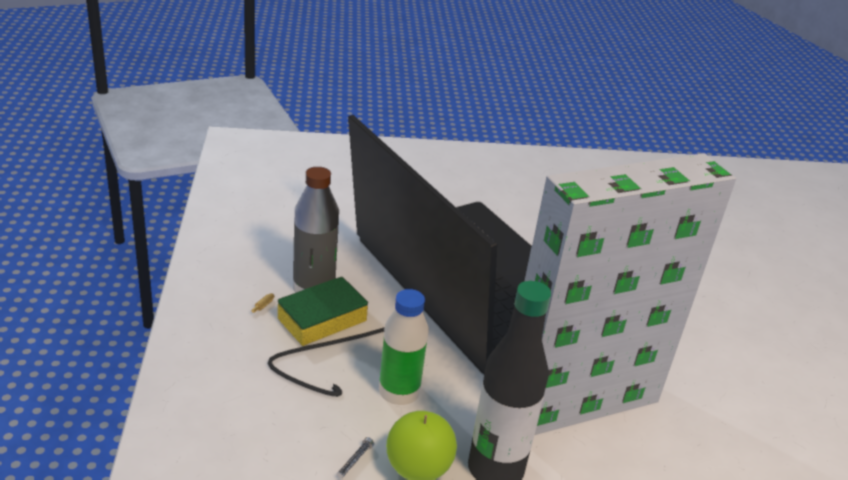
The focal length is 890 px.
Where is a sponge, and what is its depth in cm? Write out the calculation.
Pixel: (322, 310)
Endpoints: (284, 324), (360, 295)
Size in the image = √((360 - 284)² + (324 - 295)²) = 81 px
True size ≈ 9.7 cm
Depth = focal length · true size / size in the image = 890 · 9.7 / 81 = 106.6 cm
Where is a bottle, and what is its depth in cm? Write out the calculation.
Pixel: (404, 349)
Endpoints: (383, 344), (425, 349)
Size in the image = √((425 - 383)² + (349 - 344)²) = 42 px
True size ≈ 4.4 cm
Depth = focal length · true size / size in the image = 890 · 4.4 / 42 = 93.2 cm
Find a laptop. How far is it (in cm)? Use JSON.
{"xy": [437, 246], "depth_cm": 101.7}
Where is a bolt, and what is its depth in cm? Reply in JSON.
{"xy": [356, 456], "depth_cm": 90.5}
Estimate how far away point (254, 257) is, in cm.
117.6
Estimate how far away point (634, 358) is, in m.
0.958
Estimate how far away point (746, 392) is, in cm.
105.6
